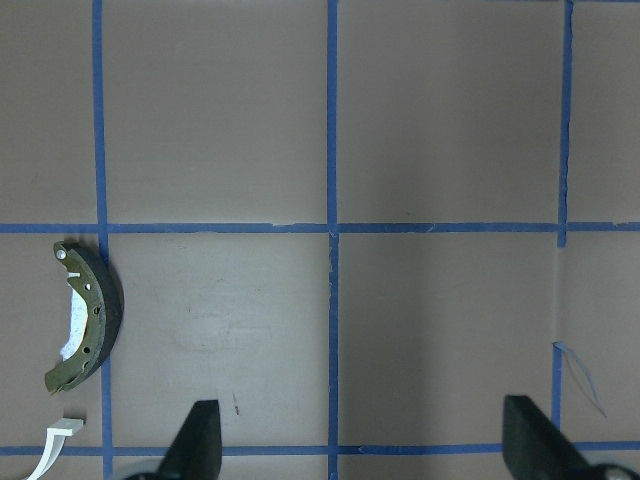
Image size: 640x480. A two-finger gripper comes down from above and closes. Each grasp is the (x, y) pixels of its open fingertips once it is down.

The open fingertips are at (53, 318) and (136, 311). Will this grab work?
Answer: Yes

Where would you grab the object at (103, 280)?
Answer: [[63, 314], [127, 320]]

